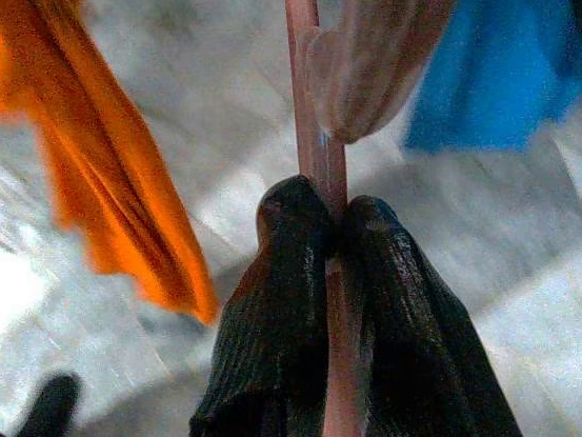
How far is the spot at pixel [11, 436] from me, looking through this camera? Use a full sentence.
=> The image puts the spot at pixel [11, 436] at a depth of 0.644 meters.
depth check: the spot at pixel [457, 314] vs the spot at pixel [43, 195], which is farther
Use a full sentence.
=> Of the spot at pixel [457, 314] and the spot at pixel [43, 195], the one farther from the camera is the spot at pixel [43, 195].
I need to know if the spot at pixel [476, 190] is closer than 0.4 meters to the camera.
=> no
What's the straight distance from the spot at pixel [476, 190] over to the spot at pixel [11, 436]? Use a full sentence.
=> The distance of the spot at pixel [476, 190] from the spot at pixel [11, 436] is about 0.901 meters.
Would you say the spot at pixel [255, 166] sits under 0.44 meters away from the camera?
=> no
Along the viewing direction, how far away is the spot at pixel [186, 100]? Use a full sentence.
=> The spot at pixel [186, 100] is at a depth of 1.000 meters.
